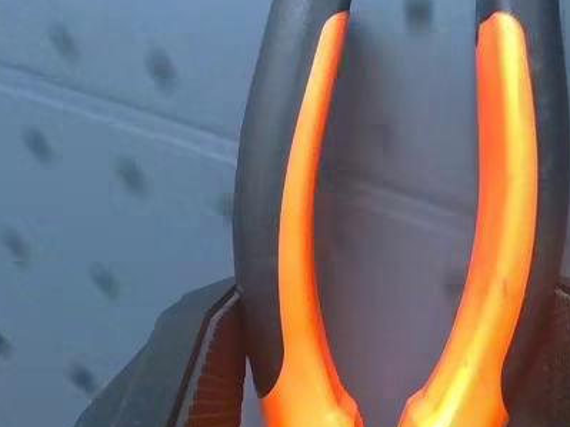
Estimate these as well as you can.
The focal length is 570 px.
[request] Who's farther from the camera here, point [365, 277] or point [316, 42]?
[reply] Point [365, 277]
[request] Compared with point [6, 400], is point [270, 399] farther from the camera? (Y/N)
[reply] N
[request] How far do you reckon point [270, 399] is from point [410, 176]? Roughly is fine.
[reply] 46 millimeters
[request] Straight-line distance, point [316, 42] to point [365, 277]? Roughly is fine.
[reply] 44 millimeters
[request] Report the depth value at point [252, 196]. Roughly is fine.
[reply] 83 millimeters
[request] Distance of point [410, 176] from the lens? Roughly is fine.
[reply] 100 millimeters
